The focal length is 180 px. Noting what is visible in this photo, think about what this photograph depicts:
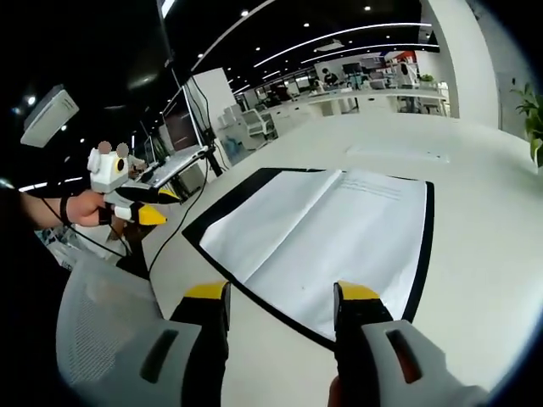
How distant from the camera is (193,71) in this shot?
3259 mm

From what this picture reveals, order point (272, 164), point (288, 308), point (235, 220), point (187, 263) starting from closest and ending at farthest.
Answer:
point (288, 308) → point (187, 263) → point (235, 220) → point (272, 164)

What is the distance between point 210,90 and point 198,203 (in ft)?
14.831

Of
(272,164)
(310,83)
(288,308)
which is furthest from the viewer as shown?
(310,83)

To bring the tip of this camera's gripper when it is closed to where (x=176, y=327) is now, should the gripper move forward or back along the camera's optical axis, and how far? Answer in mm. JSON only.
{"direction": "back", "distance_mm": 73}

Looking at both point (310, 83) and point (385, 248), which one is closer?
point (385, 248)

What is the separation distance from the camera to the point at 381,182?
0.946 feet

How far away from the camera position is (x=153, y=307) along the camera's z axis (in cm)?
23.1

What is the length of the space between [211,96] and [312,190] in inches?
183.13

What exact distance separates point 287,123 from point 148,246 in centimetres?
272.9

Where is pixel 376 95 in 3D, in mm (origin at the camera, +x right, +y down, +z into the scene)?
(1205, -1380, 1647)

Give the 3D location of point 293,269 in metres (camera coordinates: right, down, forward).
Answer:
(0.018, 0.077, 0.213)

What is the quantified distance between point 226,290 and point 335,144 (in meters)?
0.562

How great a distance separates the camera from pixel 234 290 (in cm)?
22.5

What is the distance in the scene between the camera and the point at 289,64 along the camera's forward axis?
429.2 cm

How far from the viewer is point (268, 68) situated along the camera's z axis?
4.345 meters

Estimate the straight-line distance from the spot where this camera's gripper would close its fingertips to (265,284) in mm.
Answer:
90

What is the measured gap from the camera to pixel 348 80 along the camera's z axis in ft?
13.455

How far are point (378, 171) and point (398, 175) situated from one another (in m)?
0.047

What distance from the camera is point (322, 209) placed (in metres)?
0.285

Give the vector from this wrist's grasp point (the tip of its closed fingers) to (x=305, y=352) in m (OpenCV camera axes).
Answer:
(0.023, 0.082, 0.007)

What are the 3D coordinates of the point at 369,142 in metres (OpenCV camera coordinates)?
(0.282, -0.200, 0.479)

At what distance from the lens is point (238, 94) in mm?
4505

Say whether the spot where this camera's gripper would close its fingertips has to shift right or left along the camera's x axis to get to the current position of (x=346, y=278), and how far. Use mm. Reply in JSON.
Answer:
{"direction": "right", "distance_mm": 71}

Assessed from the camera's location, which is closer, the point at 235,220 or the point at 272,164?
the point at 235,220

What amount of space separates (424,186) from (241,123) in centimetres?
366.3

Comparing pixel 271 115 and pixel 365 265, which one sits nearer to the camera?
pixel 365 265
